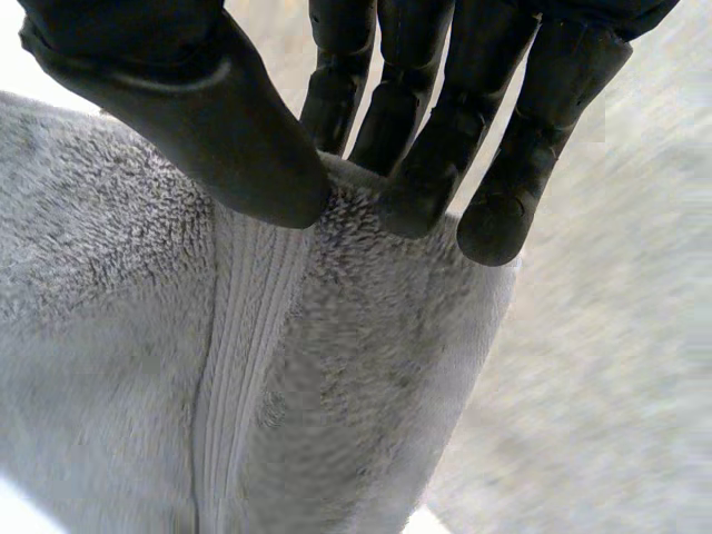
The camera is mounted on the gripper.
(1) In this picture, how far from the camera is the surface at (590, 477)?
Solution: 546 millimeters
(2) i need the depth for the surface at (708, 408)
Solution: 498 millimeters
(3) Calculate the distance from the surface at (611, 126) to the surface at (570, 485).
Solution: 456 millimeters
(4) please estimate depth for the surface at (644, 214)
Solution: 523 millimeters
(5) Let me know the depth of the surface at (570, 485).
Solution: 555 millimeters
